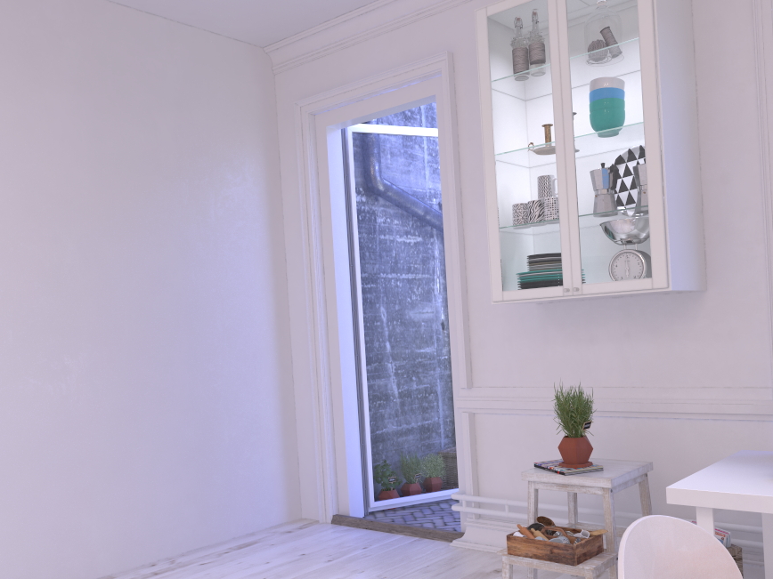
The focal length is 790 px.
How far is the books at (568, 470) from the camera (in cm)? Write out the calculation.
Endpoints: (534, 467), (603, 467)
Real size: about 28.2 cm
Size in pixels = 603 - 534 = 69 px
Depth = focal length * real size / size in pixels = 790 * 28.2 / 69 = 322.9 cm
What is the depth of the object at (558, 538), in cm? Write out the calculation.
Endpoints: (508, 534), (603, 551)
Real size: about 37.0 cm
Size in pixels = sqrt((603 - 508)^2 + (551 - 534)^2) = 97 px
Depth = focal length * real size / size in pixels = 790 * 37.0 / 97 = 301.3 cm
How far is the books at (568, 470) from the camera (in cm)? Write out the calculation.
Endpoints: (533, 464), (601, 470)
Real size: about 28.0 cm
Size in pixels = sqrt((601 - 533)^2 + (470 - 464)^2) = 68 px
Depth = focal length * real size / size in pixels = 790 * 28.0 / 68 = 325.3 cm
